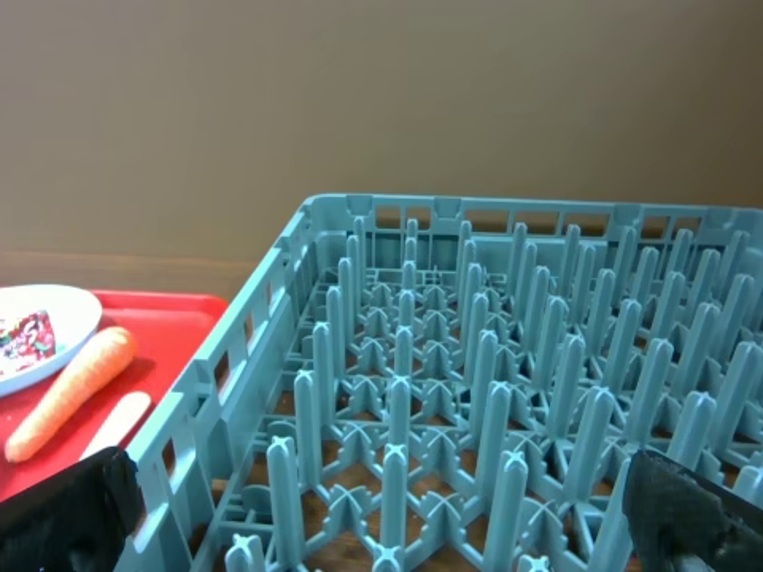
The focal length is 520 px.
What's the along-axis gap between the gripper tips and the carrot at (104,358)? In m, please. ~0.267 m
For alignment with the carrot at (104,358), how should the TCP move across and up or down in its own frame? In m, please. 0.217 m left, 0.147 m down
